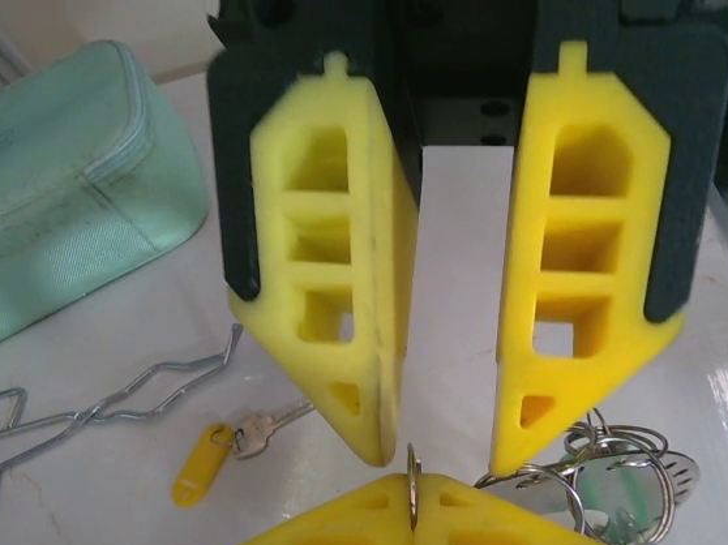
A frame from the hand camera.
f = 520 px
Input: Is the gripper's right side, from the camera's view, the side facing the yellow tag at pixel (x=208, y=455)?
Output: no
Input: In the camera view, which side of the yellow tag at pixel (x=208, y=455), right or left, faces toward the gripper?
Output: right
